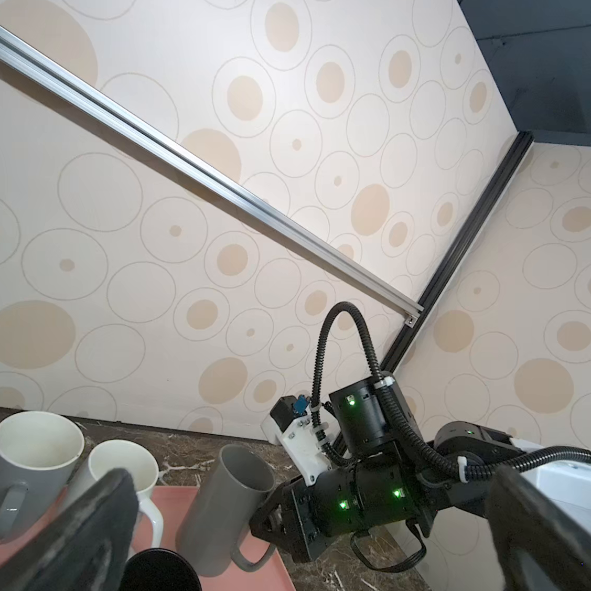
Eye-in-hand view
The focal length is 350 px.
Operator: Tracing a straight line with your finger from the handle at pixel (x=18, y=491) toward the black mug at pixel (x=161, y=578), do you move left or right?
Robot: right
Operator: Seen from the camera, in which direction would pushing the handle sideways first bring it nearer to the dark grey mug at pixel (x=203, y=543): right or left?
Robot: right
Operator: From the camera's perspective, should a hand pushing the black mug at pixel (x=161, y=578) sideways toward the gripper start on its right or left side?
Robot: left
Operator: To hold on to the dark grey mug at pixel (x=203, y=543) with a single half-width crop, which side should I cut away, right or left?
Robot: right
